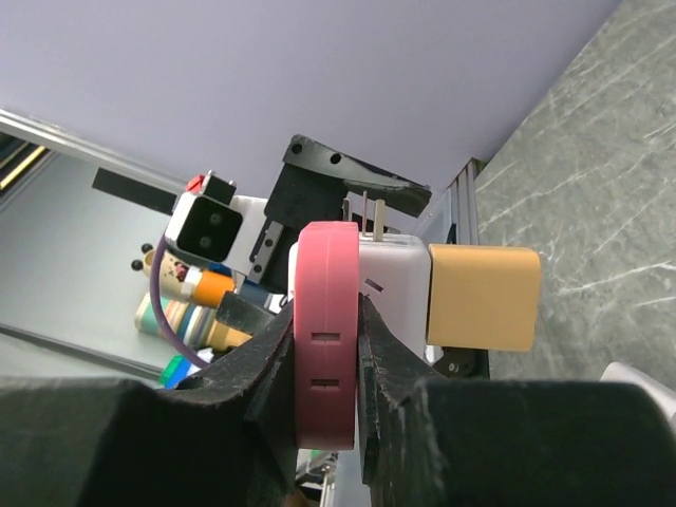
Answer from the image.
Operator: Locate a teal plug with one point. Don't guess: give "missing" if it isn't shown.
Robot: missing
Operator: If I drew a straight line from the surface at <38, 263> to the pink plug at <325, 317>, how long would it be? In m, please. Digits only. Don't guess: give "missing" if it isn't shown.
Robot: 3.387
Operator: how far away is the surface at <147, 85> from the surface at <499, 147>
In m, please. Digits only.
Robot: 0.617
